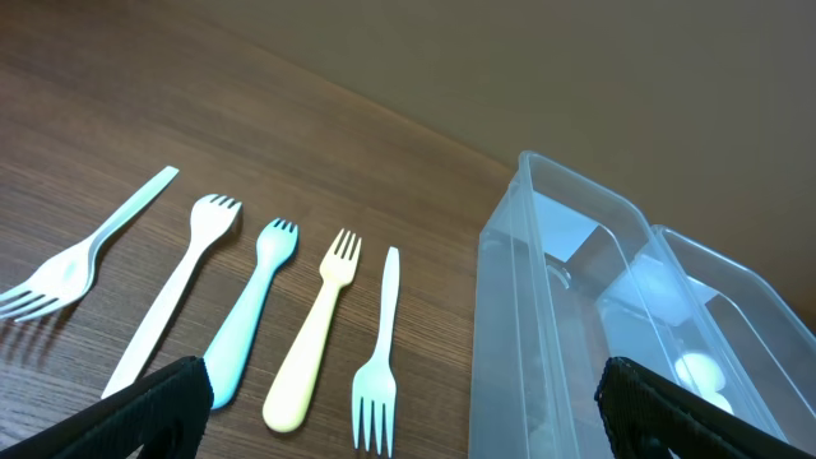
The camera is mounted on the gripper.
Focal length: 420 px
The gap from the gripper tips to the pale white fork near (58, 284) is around 0.219 m.
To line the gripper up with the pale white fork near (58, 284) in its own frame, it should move 0.183 m to the left and 0.048 m down.
